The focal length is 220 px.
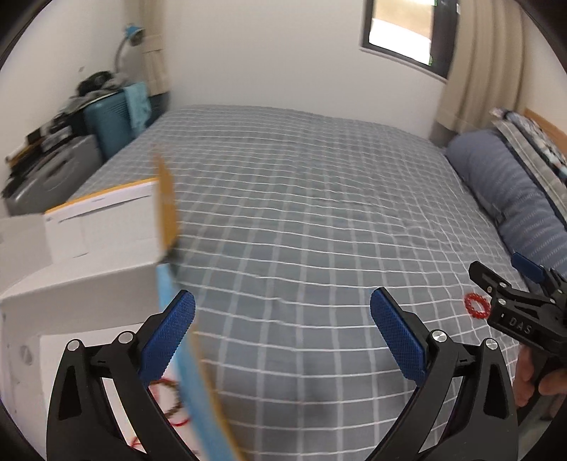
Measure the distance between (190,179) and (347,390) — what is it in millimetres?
580

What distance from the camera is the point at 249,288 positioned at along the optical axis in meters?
0.32

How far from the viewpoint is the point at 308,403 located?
0.20 meters

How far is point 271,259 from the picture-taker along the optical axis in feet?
1.20

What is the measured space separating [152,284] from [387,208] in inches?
21.34

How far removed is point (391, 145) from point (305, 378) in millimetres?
916

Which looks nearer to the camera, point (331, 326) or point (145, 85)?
point (331, 326)

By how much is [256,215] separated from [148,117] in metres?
0.86

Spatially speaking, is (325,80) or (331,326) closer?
(331,326)

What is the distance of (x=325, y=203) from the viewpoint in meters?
0.51

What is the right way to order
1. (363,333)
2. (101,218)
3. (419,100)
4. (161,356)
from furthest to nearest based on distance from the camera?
(419,100) > (101,218) > (363,333) > (161,356)

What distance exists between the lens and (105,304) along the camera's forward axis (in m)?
0.19

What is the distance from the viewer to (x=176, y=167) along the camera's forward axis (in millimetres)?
587

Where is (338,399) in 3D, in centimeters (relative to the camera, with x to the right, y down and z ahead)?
(7.0, 20.4, 20.5)

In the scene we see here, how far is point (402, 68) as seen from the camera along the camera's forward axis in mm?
701

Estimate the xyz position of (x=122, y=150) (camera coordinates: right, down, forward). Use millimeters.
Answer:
(-657, -340, 671)

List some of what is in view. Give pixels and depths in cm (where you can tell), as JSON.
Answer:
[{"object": "white cardboard box", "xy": [88, 283]}, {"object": "grey checked bedspread", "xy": [301, 230], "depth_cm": 42.9}, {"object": "brown bead bracelet", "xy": [169, 393]}, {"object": "small red ring-shaped bracelet", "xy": [476, 305]}]

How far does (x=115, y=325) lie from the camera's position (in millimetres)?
226
